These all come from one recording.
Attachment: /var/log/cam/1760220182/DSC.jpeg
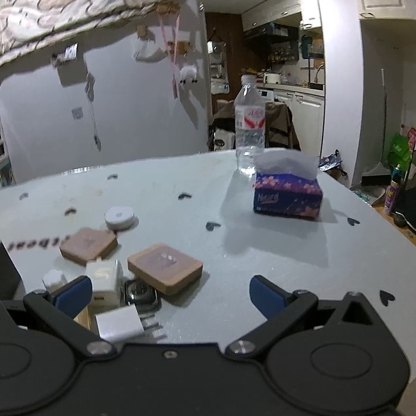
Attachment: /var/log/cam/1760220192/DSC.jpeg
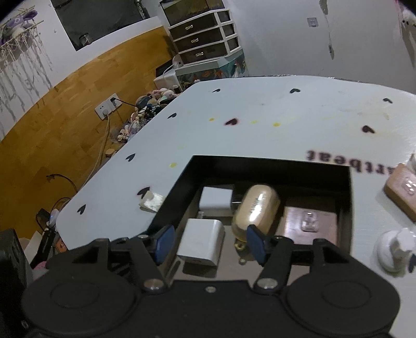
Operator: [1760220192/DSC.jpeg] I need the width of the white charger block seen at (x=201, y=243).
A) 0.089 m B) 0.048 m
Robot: B
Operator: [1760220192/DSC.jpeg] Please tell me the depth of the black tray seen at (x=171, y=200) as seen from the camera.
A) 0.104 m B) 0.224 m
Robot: B
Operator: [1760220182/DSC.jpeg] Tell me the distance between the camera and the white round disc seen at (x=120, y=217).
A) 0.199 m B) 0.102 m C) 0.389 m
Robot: C
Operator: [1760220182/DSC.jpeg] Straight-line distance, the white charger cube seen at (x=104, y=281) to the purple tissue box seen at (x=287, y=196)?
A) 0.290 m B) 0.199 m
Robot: A
